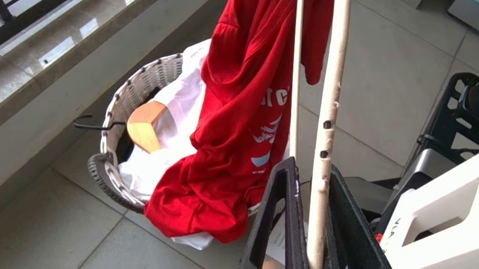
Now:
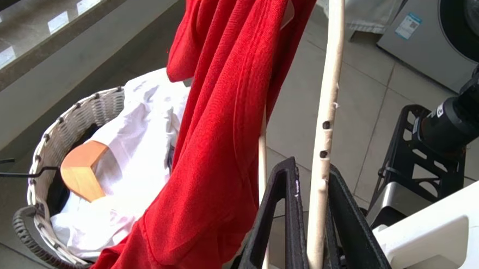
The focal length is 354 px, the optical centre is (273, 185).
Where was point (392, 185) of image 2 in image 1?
[427, 151]
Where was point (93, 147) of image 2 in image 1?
[154, 106]
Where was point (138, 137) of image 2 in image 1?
[193, 99]
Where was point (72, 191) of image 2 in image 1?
[135, 143]
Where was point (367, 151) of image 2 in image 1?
[424, 125]
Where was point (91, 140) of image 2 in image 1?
[153, 100]
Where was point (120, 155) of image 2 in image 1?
[176, 114]
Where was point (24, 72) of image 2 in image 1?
[103, 41]
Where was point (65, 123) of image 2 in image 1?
[132, 85]
